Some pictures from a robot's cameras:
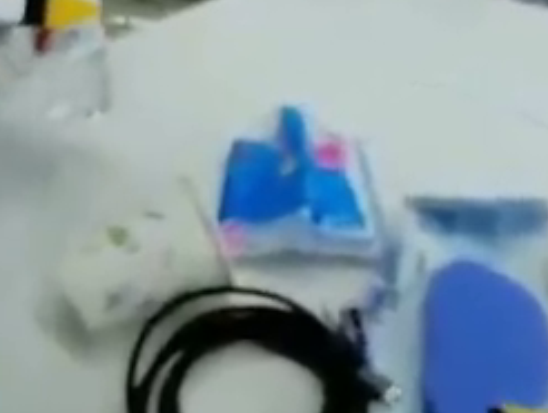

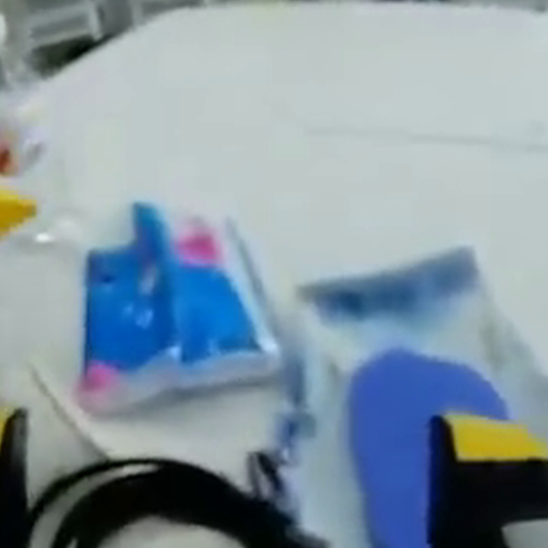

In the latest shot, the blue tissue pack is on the left.
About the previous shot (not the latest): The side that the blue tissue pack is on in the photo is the right.
